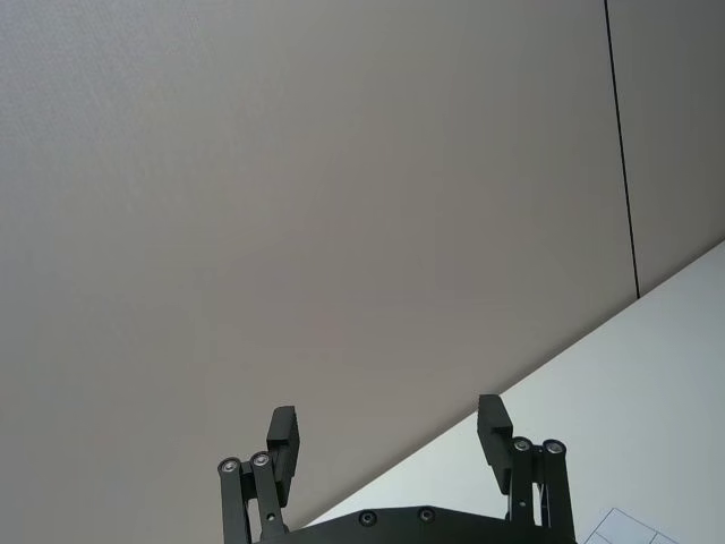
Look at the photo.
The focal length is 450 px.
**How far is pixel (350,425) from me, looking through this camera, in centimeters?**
About 40.1 cm

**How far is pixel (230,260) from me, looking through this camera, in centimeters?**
About 31.9 cm

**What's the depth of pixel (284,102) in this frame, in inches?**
About 12.5 in

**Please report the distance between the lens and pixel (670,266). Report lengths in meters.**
About 0.649 m

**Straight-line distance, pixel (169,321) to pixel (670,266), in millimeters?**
About 681 mm

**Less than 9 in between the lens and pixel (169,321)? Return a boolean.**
False

